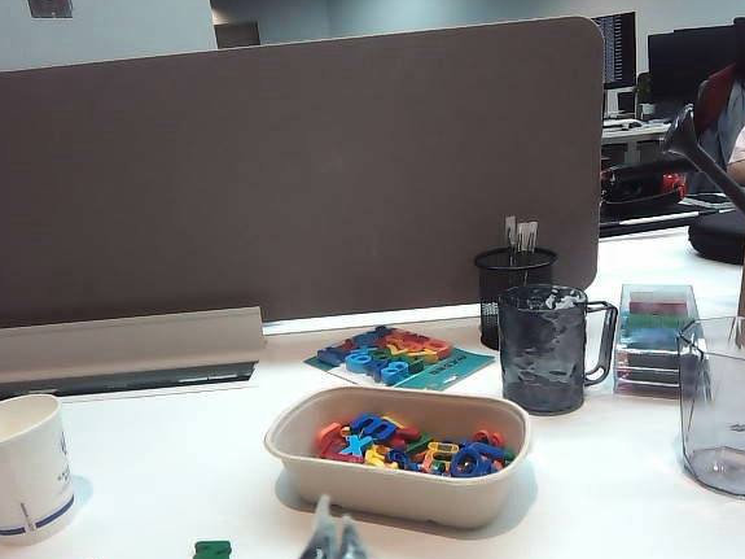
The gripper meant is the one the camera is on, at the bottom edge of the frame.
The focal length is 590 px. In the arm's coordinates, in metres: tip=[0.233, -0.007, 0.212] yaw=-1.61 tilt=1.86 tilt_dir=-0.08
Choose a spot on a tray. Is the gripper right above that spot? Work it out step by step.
Tray: at (294, 439)
Spot straight below the gripper: below the image
Error right in the image ≈ -0.084 m
Error up in the image ≈ 0.327 m
Image right, in the arm's axes = (cos(yaw), sin(yaw)) = (cos(-1.61), sin(-1.61)) = (-0.039, -0.999)
Image up, in the arm's axes = (-sin(yaw), cos(yaw)) = (0.999, -0.039)
Move = error right * image right + error up * image up = -0.084 * (-0.039, -0.999) + 0.327 * (0.999, -0.039) = (0.330, 0.071) m
New position = tip + move = (0.233, -0.007) + (0.330, 0.071) = (0.563, 0.064) m
Distance to move = sqrt(0.330^2 + 0.071^2) = 0.338 m
Lined up (within 0.02 m)? 0.338 >= 0.02, so no
